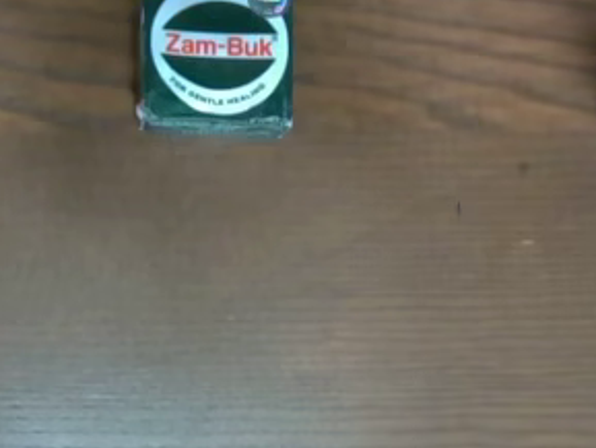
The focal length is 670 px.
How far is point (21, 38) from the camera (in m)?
0.284
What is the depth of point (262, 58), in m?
0.271
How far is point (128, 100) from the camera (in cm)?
29.0
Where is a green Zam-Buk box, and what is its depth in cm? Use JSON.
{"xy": [217, 13], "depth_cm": 26.9}
